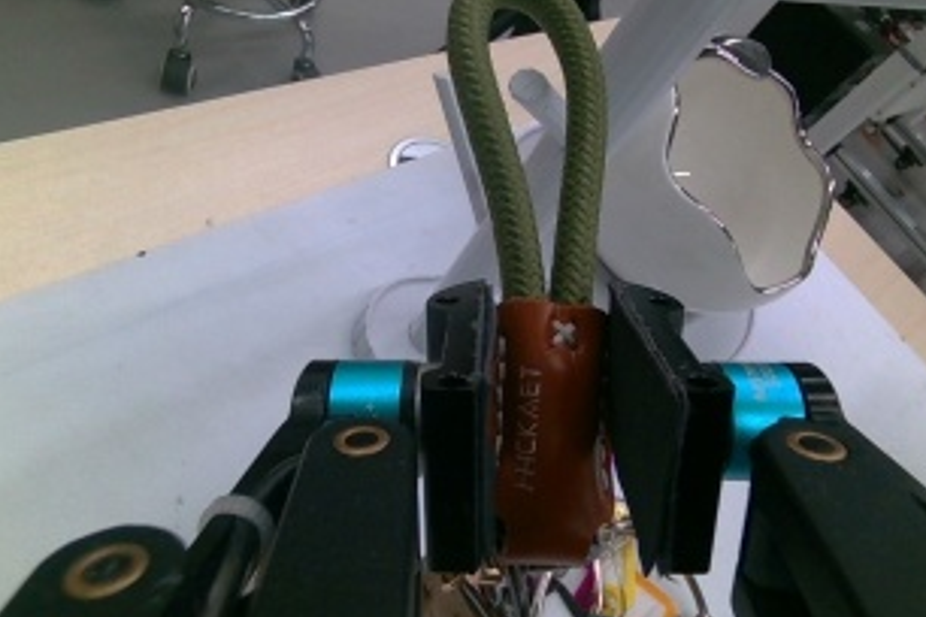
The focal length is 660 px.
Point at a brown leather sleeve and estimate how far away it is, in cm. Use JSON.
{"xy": [552, 452], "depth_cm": 9.3}
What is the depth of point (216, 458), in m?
0.22
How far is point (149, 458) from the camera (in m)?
0.21
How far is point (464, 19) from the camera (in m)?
0.10
